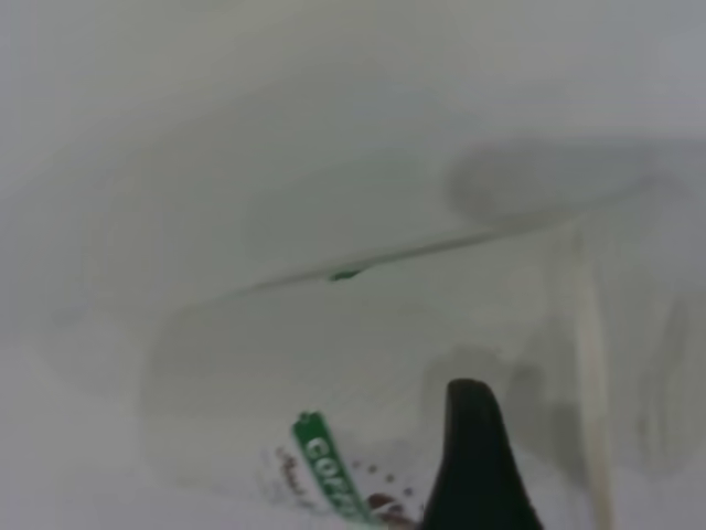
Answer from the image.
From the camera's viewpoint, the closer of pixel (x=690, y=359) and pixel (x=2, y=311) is pixel (x=690, y=359).
